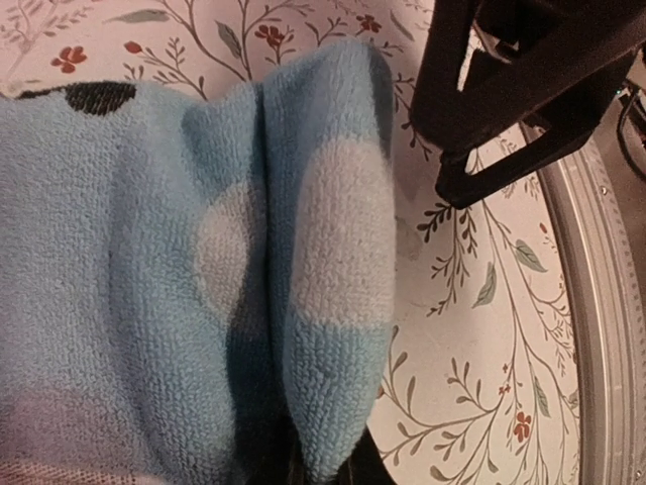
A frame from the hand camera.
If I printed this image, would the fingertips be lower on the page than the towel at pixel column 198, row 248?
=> Yes.
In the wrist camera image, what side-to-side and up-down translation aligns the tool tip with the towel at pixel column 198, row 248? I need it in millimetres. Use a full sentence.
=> You point straight at the towel at pixel column 198, row 248 after moving 34 millimeters left and 45 millimeters up.
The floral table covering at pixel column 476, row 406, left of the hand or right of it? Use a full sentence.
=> To bring the tool in line with the floral table covering at pixel column 476, row 406, nudge it right.
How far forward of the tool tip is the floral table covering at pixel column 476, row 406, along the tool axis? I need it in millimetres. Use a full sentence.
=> Looking down the gripper's axis, the fingertips are behind the floral table covering at pixel column 476, row 406 by 22 millimeters.
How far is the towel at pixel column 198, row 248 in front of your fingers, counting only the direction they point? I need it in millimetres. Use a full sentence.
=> The along-axis distance from the fingertips to the towel at pixel column 198, row 248 works out to 18 millimeters.
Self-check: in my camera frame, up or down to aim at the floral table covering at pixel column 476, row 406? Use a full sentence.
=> In the wrist camera image, pointing straight at the floral table covering at pixel column 476, row 406 requires the gripper to move down.
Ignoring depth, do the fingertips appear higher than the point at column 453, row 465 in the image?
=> Yes.
